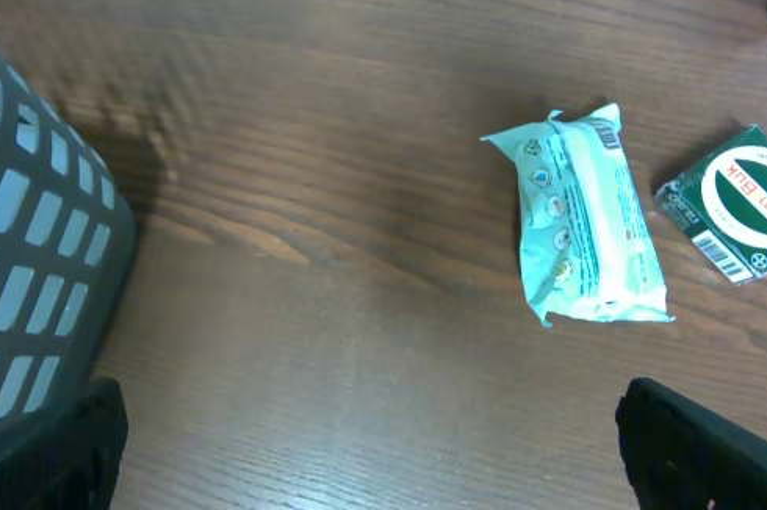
- What lateral offset do the fingertips have to make up to be aligned with the pale green packet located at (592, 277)?
(A) right: 10.9cm
(B) left: 10.9cm
- A
- tool tip to the small green box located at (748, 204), distance please
(A) 26.1cm
(B) 52.9cm
(C) 107.4cm
(D) 217.7cm
- A
